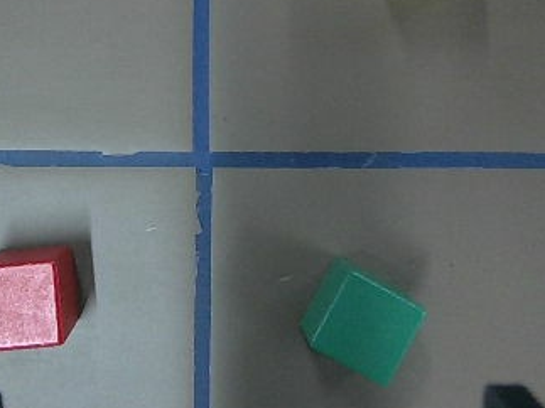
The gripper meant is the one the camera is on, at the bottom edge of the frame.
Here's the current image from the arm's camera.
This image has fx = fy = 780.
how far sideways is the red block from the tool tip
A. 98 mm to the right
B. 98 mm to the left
B. 98 mm to the left
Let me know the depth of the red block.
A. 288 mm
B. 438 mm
B. 438 mm
